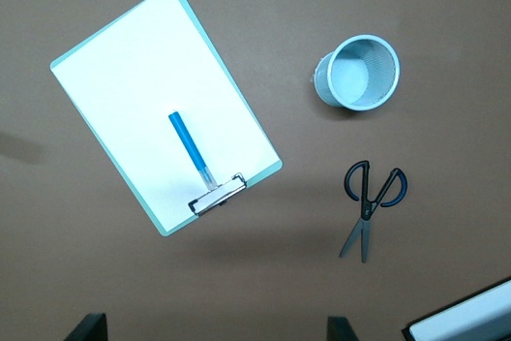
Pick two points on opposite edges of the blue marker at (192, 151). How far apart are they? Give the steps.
Real size ≈ 12.9 cm
Edge pixels: (172, 113), (213, 189)
Size in the image = √((213 − 172)² + (189 − 113)²) = 86 px
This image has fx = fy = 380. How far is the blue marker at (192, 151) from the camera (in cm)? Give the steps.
Depth = focal length × real size / size in the image = 380 × 12.9 / 86 = 57.0 cm
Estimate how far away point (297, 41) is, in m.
0.544
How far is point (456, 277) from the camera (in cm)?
61.3
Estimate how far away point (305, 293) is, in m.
0.616
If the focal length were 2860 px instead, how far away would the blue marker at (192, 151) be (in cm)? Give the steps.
Depth = focal length × real size / size in the image = 2860 × 12.9 / 86 = 429.0 cm
